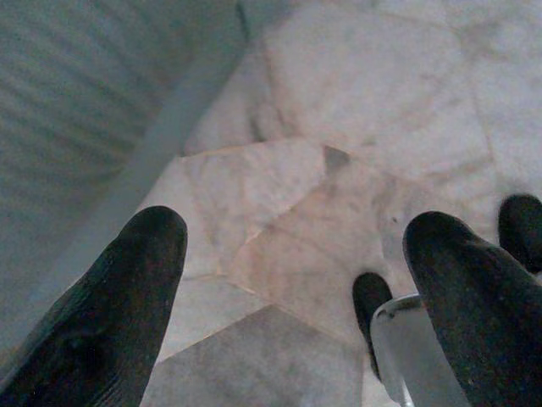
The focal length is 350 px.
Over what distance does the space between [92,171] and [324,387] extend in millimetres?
552

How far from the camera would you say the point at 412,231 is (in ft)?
0.32

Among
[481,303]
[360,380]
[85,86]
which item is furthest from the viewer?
[360,380]

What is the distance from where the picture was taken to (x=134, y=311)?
0.07 metres

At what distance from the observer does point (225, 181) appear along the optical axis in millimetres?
677

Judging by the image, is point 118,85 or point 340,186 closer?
point 118,85

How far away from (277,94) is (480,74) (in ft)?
1.22

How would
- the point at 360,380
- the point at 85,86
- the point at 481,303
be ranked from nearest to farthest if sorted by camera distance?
the point at 481,303
the point at 85,86
the point at 360,380

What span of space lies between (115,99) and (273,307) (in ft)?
1.57

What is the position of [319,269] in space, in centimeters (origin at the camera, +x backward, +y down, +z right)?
(-64.6, 12.4, 8.7)

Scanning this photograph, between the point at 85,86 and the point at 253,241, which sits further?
the point at 253,241

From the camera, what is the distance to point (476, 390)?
6.9cm

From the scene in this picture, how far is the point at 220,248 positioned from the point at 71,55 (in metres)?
0.46

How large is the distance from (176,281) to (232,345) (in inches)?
24.62

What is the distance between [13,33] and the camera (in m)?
0.24

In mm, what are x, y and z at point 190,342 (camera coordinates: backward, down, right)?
(-677, 276, -162)

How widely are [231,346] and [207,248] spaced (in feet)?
0.64

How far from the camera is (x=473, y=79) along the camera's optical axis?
0.62 meters

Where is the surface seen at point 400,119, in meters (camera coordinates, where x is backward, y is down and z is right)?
(-0.636, -0.155, 0.235)

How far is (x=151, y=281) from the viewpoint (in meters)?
0.07

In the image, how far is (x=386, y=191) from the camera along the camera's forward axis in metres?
0.64

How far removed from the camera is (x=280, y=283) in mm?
655

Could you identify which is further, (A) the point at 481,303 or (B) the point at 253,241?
(B) the point at 253,241
